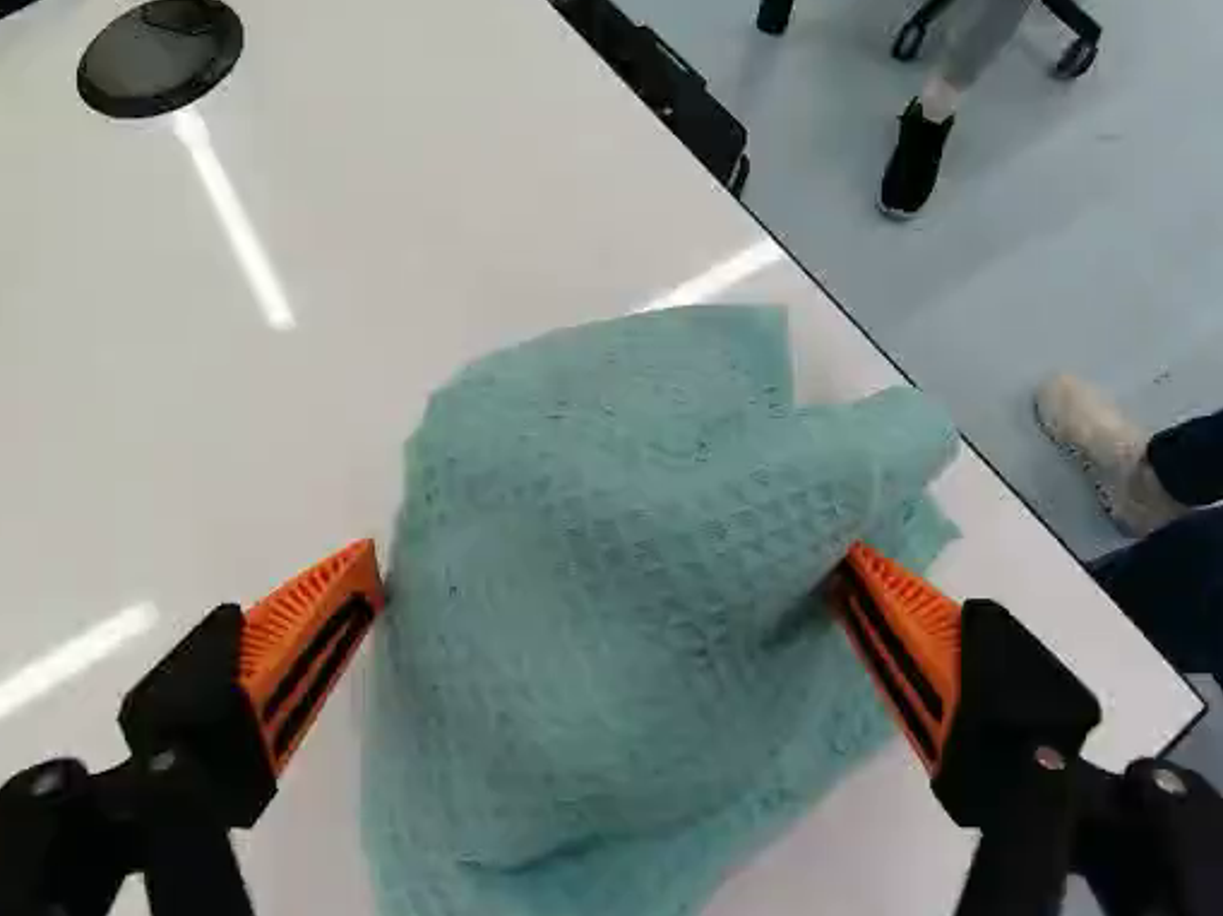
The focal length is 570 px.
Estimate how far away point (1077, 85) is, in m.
1.305
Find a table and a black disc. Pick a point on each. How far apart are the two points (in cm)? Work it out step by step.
Table: at (123, 405), depth ≈ 23.5 cm
Black disc: at (162, 56), depth ≈ 29.9 cm
Gap in the image plane ≈ 19.1 cm
Depth gap = 29.9 - 23.5 = 6.4 cm
Straight-line distance = √(gap in the image plane² + depth gap²) = √(19.1² + 6.4²) = 20.1 cm
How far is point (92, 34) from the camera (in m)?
0.308
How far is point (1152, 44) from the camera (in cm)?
134.9
